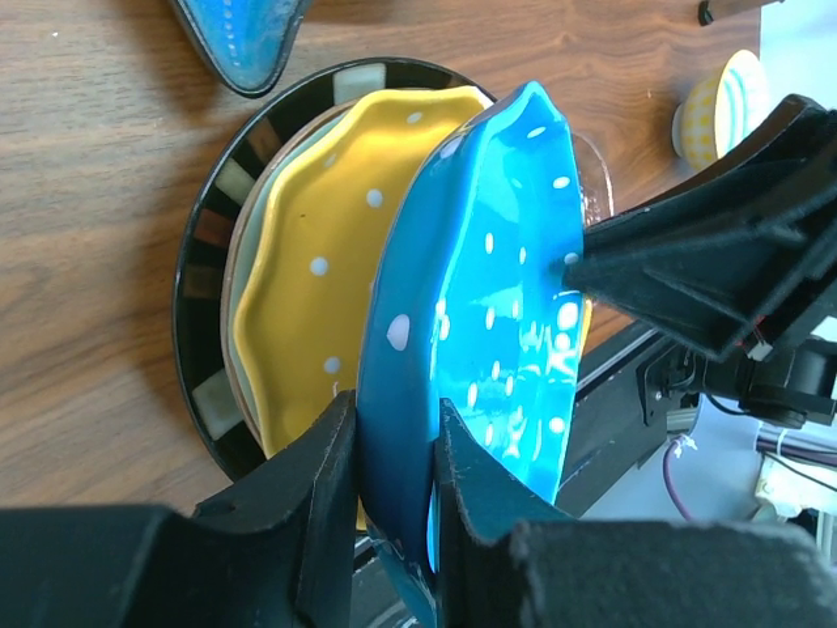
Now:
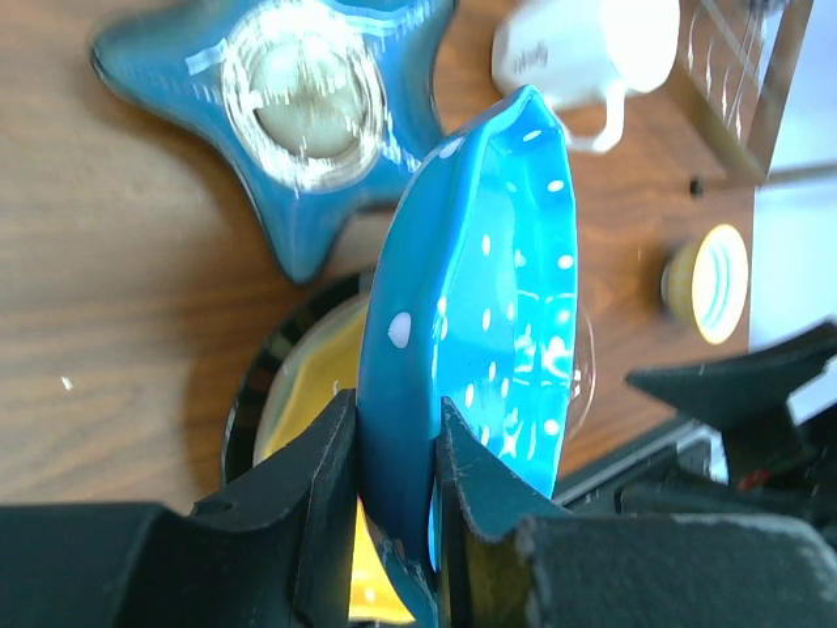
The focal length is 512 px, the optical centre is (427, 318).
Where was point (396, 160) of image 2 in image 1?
out of view
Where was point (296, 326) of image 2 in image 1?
[251, 147]
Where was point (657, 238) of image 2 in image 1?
[666, 76]
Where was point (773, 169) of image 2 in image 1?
out of view
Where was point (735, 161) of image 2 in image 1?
out of view
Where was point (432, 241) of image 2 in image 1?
moved
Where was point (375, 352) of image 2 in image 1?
moved
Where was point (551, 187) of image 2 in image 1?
moved
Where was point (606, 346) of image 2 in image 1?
[620, 204]
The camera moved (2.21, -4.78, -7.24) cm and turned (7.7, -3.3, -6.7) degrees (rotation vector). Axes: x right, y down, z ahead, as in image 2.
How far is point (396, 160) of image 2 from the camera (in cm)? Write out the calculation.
In image 1: out of view, so can't triangulate
Depth ≈ 33.7 cm
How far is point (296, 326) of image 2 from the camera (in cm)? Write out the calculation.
In image 1: (251, 147)
Lens distortion: small
Corrected for the turn = (251, 147) rotated by (-7.7, 3.3, 6.7) degrees = (305, 206)
Parallax in y = 206 - 326 = -120 px
Pixels from centre = 206 - 318 = -112 px
Depth = (focal length * move down - pixels from centre * move ahead) / parallax = (512 * (-4.78) - (-112) * (-7.24)) / (-120) = (-2447.36 - 810.88) / (-120) = -3258.24 / (-120) = 27.2 cm
